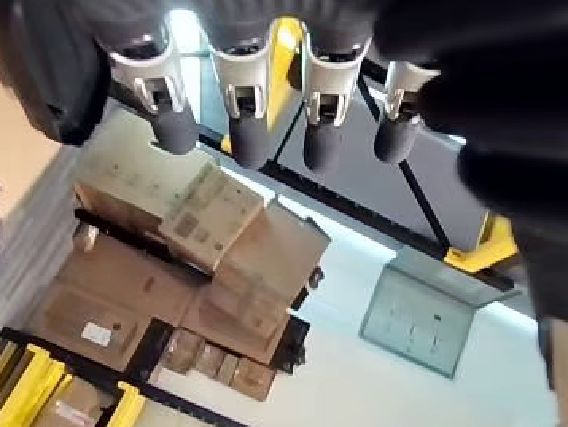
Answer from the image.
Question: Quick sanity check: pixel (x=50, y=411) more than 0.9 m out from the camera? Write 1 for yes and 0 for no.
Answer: 1

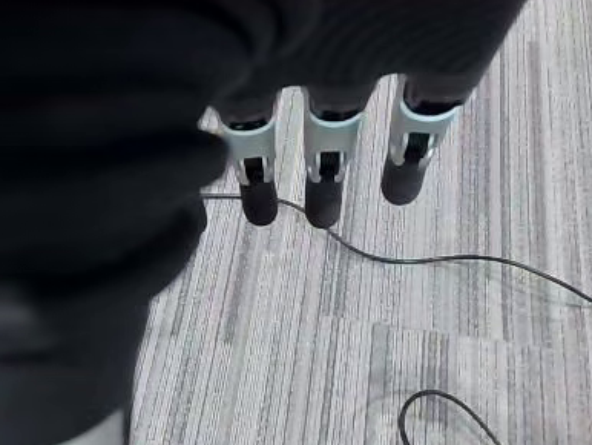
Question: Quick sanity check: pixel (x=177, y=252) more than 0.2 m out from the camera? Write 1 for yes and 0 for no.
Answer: 0

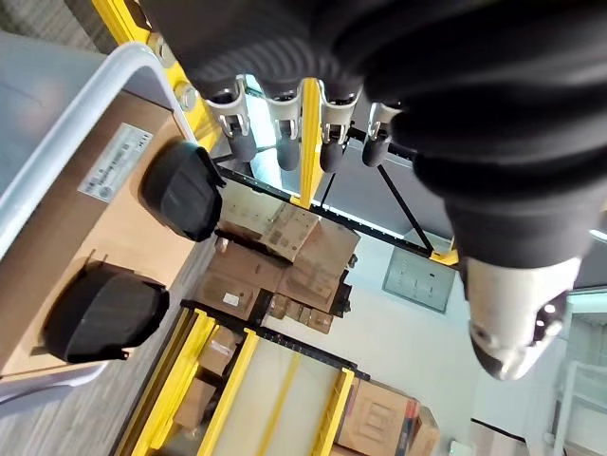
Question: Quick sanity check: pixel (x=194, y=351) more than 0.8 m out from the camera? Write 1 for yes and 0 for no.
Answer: 1

